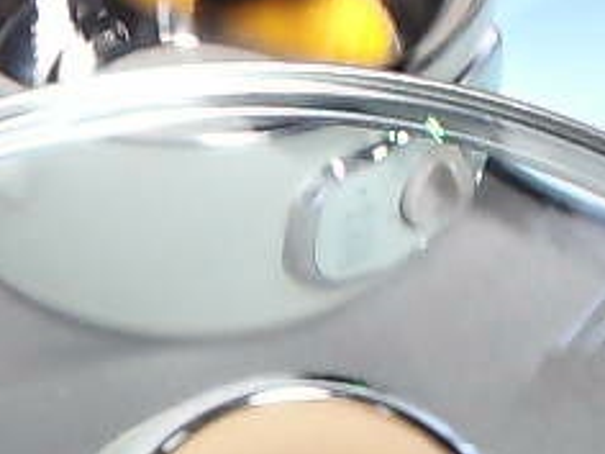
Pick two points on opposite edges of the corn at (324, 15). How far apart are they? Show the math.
True size ~ 6.8 cm
Edges: (234, 6), (392, 22)
Size in the image = sqrt((392 - 234)**2 + (22 - 6)**2) = 159 px
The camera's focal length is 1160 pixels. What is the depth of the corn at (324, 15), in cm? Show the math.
Distance from the camera = focal length * true size / size in the image = 1160 * 6.8 / 159 = 49.6 cm
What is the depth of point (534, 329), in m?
0.503
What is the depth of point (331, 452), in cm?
10.5
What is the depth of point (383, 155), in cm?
40.0
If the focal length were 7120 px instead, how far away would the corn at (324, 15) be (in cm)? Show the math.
Distance from the camera = focal length * true size / size in the image = 7120 * 6.8 / 159 = 304.5 cm
